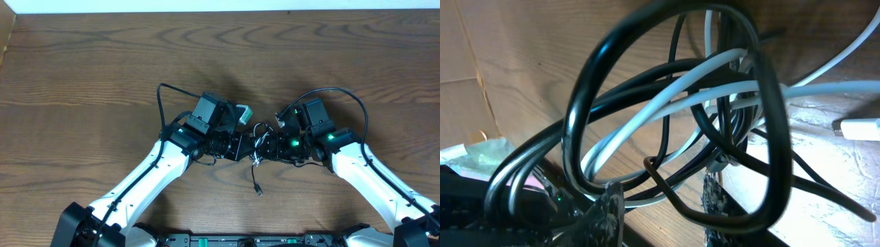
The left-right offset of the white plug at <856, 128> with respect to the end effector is 4 inches right.
